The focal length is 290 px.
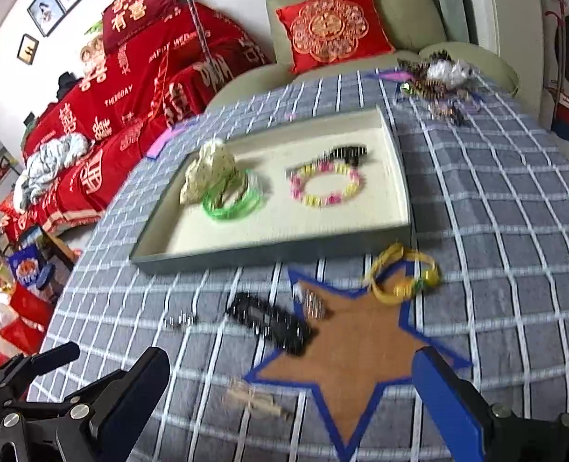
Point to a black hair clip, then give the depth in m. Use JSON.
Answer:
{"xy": [271, 318], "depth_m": 0.215}

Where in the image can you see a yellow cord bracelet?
(403, 279)

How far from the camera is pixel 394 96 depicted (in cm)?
40.4

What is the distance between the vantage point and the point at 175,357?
0.743ft

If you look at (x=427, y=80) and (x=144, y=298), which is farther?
(x=427, y=80)

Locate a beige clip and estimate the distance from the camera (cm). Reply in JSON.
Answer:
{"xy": [257, 399], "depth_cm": 17.8}

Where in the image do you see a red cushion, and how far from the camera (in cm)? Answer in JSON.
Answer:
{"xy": [334, 33], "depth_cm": 90.3}

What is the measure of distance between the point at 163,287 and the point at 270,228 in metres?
0.134

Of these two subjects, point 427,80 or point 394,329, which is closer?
point 394,329

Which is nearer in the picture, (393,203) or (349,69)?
(393,203)

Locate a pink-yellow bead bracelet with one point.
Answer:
[327, 185]

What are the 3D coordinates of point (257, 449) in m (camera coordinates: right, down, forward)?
(-0.019, 0.147, 0.153)

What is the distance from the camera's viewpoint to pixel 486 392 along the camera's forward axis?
12.6 centimetres

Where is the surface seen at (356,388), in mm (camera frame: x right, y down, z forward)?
(47, 102, 162)

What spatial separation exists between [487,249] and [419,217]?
0.068 meters

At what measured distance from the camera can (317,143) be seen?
1.205 feet

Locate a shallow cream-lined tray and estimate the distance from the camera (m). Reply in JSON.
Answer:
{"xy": [269, 255], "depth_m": 0.244}

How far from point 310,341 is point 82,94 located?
92.95 inches

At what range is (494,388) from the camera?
0.410 ft

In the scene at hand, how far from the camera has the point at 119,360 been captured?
0.246m

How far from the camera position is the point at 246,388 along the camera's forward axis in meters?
0.188

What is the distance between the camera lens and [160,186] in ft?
1.529

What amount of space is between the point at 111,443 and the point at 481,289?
0.231 m
